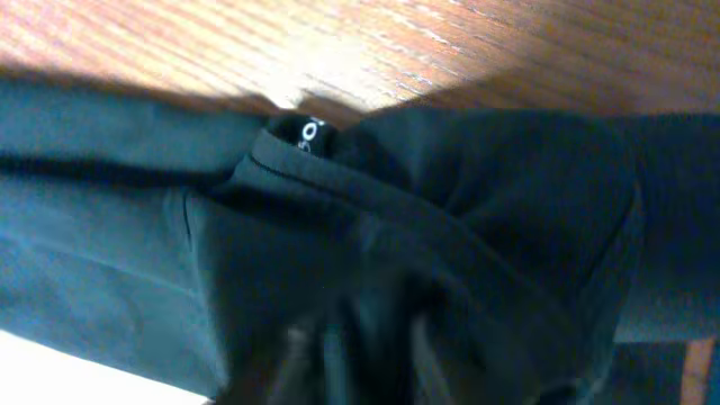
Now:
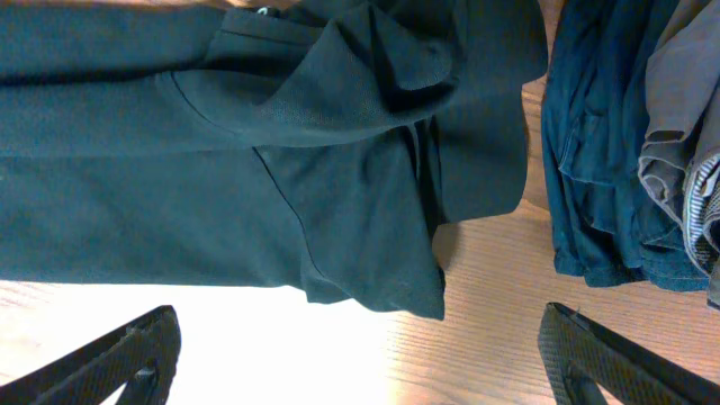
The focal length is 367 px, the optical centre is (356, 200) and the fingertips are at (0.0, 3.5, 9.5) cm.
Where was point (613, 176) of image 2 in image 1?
out of view
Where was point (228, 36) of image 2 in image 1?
[257, 169]
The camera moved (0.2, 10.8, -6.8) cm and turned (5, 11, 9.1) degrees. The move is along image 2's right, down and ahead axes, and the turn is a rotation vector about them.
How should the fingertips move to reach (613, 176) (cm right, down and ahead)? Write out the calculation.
Same point in image 1: out of view, so can't triangulate
Estimated depth ~ 22.4 cm
Right of the camera ~ 15.9 cm
Down from the camera ~ -1.5 cm
Offset = (right, down, depth) - fingertips = (15.9, -1.5, 22.4) - (0.0, 3.5, 9.5) = (15.9, -5.0, 12.9) cm
If I closed now, would that point be between the fingertips? no
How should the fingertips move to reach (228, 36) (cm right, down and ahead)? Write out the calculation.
Same point in image 1: (257, 169)
Lens distortion: small
Corrected for the turn = (257, 169) rotated by (-5, -11, -9.1) degrees = (175, 223)
Shift in y = 223 - 36 = 187 px
Pixels from centre = 223 - 200 = 23 px
Depth = (focal length * move down - pixels from centre * move ahead) / shift = (367 * 10.8 - 23 * (-6.8)) / 187 = (3963.6 - (-156.4)) / 187 = 4120 / 187 = 22.0 cm
Right of the camera = (x - centre x) * depth / focal length = (228 - 356) * 22.0 / 367 = -7.7 cm
Down from the camera = (y - centre y) * depth / focal length = (36 - 200) * 22.0 / 367 = -9.8 cm
Offset = (right, down, depth) - fingertips = (-7.7, -9.8, 22.0) - (0.0, 3.5, 9.5) = (-7.7, -13.3, 12.5) cm
If I closed now, would that point be between the fingertips? no
